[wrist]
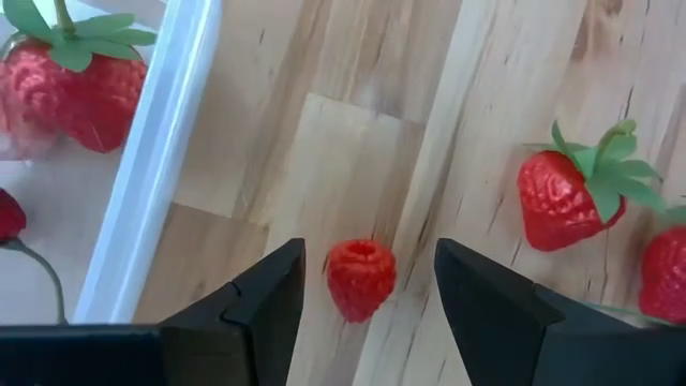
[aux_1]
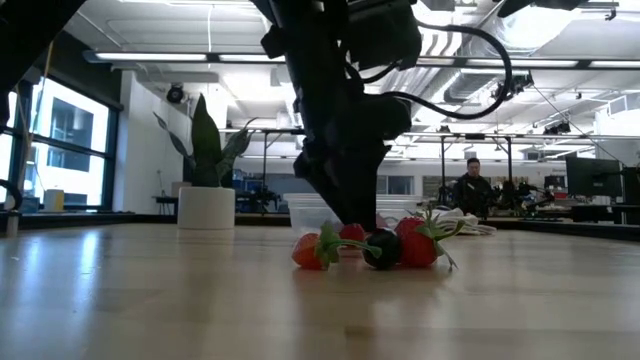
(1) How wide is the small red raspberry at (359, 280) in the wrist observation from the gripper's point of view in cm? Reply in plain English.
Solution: Edge to edge, the small red raspberry at (359, 280) in the wrist observation spans 2.2 cm.
